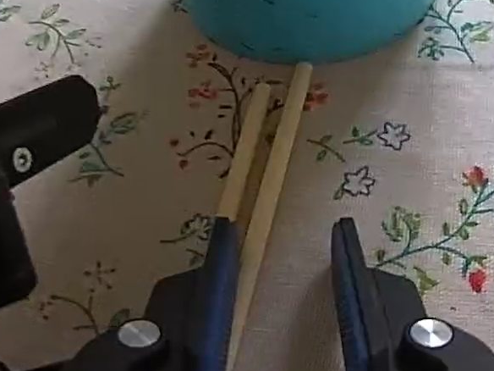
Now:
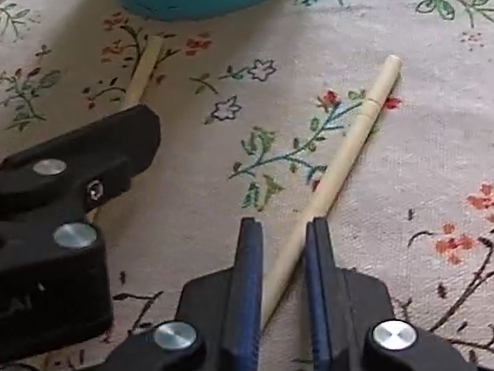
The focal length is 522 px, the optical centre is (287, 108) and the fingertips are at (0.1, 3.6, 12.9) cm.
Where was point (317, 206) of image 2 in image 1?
[478, 304]
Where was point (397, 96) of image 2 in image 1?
out of view
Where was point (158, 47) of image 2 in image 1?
[266, 97]
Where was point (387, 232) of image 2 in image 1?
out of view
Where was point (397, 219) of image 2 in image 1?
out of view
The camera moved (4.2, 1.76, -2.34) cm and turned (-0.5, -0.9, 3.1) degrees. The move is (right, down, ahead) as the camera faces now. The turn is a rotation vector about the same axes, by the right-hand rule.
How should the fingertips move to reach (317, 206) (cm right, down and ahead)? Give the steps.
Match in image 1: (478, 304)
Lens distortion: too large to triangulate
Estimated depth ≈ 13.5 cm
Right of the camera = (x - centre x) · depth / focal length = (317 - 287) · 13.5 / 522 = 0.8 cm
Down from the camera = (y - centre y) · depth / focal length = (206 - 108) · 13.5 / 522 = 2.5 cm
From the fingertips = (right, down, depth) - fingertips = (0.8, 2.5, 13.5) - (0.1, 3.6, 12.9) = (0.7, -1.1, 0.6) cm
Would the fingertips close on that exact spot? maybe
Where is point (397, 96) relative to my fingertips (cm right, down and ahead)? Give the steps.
Match in image 1: out of view, so can't triangulate
Estimated depth ≈ 15.4 cm
Right of the camera = (x - centre x) · depth / focal length = (397 - 287) · 15.4 / 522 = 3.2 cm
Down from the camera = (y - centre y) · depth / focal length = (96 - 108) · 15.4 / 522 = -0.4 cm
From the fingertips = (right, down, depth) - fingertips = (3.2, -0.4, 15.4) - (0.1, 3.6, 12.9) = (3.1, -4.0, 2.5) cm
Would the fingertips close on that exact spot? no
